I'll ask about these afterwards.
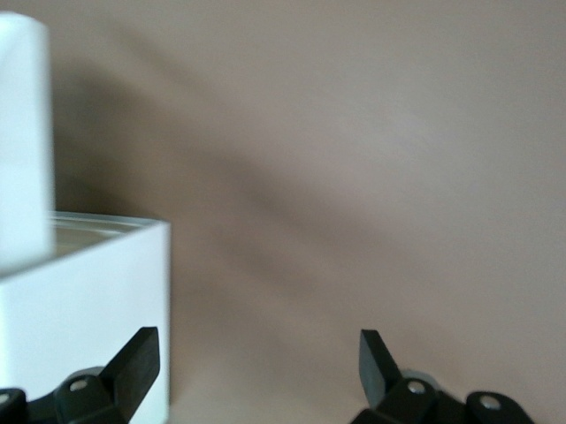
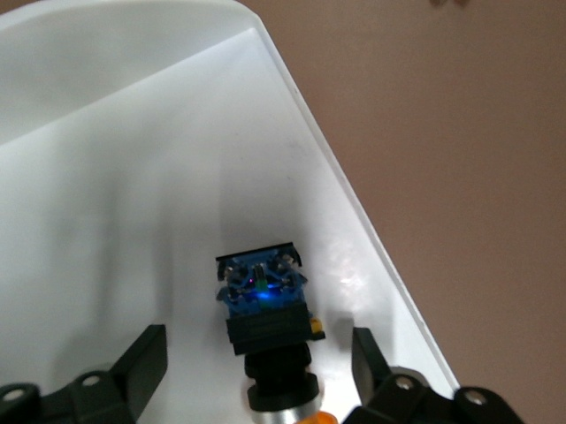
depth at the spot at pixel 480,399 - 9.6 cm
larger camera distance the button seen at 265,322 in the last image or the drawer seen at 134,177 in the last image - the drawer
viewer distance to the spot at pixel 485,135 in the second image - 38.2 cm
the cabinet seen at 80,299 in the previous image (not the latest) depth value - 35.2 cm
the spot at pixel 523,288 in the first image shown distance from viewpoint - 45.1 cm
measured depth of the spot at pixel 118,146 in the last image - 17.6 cm
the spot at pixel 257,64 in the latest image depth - 18.0 cm
